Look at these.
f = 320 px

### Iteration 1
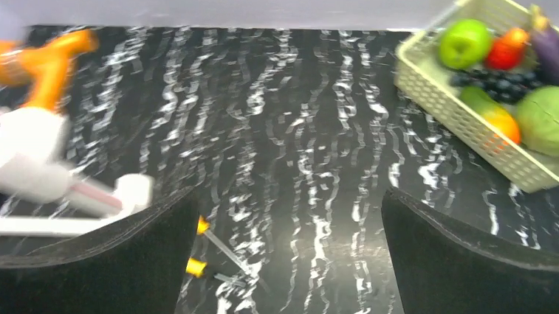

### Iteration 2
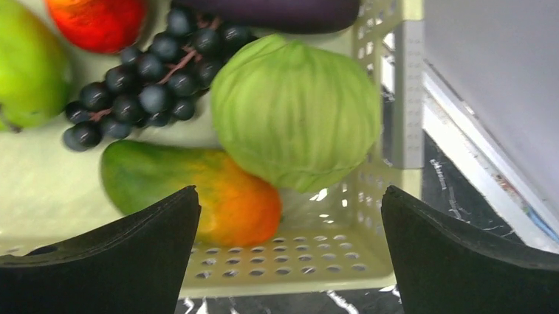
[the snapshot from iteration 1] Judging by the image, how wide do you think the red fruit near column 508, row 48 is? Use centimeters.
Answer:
5.0
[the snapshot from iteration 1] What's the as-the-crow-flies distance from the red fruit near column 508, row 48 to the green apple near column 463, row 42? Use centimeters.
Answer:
7.3
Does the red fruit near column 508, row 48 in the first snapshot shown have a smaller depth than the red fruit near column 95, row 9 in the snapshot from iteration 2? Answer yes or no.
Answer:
no
